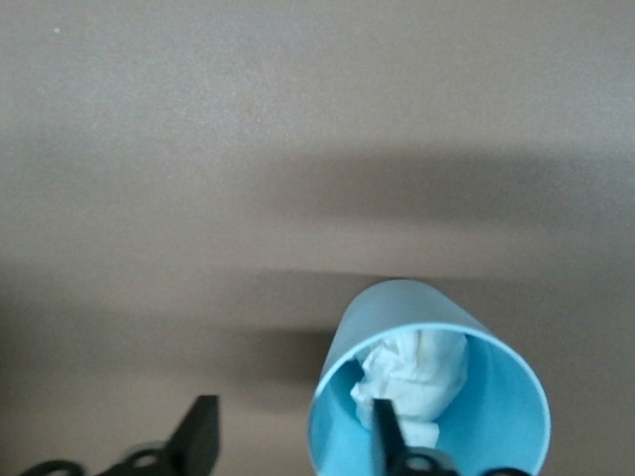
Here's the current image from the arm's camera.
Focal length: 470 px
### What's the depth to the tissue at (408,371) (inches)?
Approx. 7.1 inches.

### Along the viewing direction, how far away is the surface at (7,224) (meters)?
Approx. 0.222 meters.

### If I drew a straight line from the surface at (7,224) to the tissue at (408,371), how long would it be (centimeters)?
Approx. 19.8 centimeters.

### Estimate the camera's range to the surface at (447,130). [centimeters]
Approx. 20.3 centimeters.

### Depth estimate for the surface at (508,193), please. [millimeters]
Approx. 206 millimeters.

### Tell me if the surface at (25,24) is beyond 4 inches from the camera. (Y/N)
Y.

